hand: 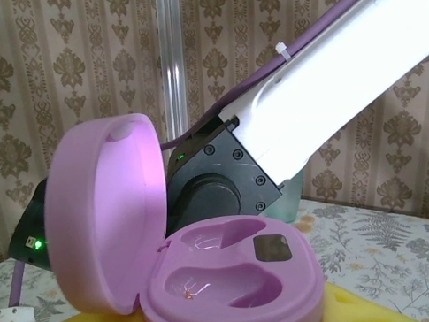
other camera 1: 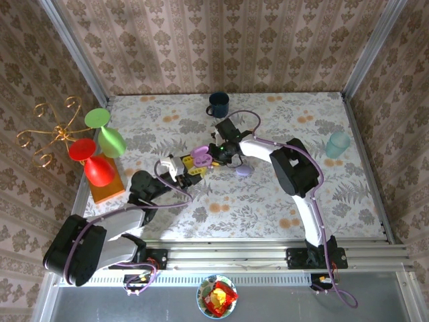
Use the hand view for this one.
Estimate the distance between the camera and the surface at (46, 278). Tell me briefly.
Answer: Depth: 507 mm.
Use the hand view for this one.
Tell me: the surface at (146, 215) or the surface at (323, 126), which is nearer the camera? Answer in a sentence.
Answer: The surface at (146, 215) is closer.
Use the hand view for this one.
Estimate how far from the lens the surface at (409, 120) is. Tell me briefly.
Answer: Looks like 655 mm.
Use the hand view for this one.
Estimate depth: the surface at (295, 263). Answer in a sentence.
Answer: Its depth is about 75 mm.
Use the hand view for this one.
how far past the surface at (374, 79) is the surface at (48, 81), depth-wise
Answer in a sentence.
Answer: It's 414 mm deeper.
